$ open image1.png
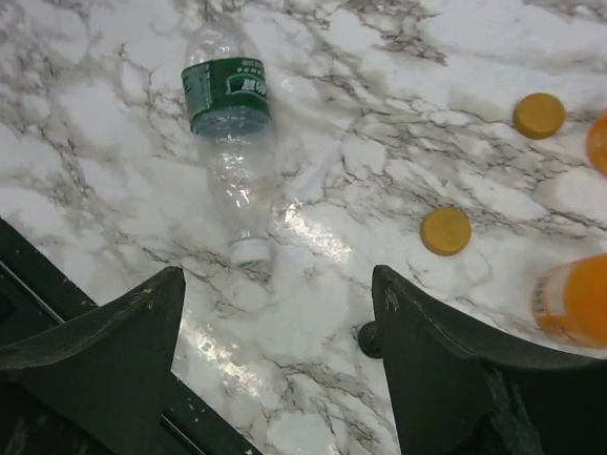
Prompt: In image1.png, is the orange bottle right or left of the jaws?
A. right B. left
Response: A

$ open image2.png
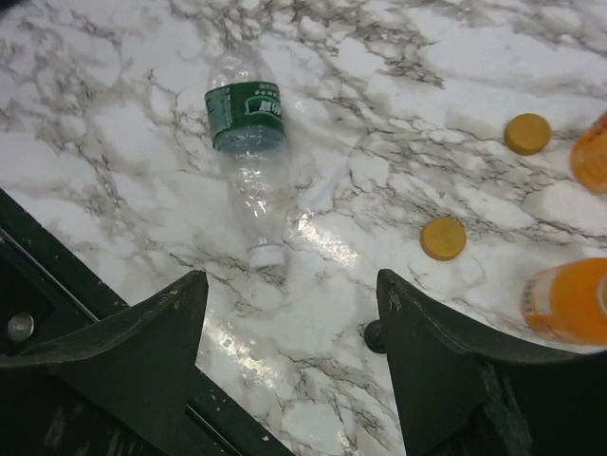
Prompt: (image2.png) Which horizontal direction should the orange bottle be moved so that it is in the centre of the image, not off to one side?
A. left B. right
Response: A

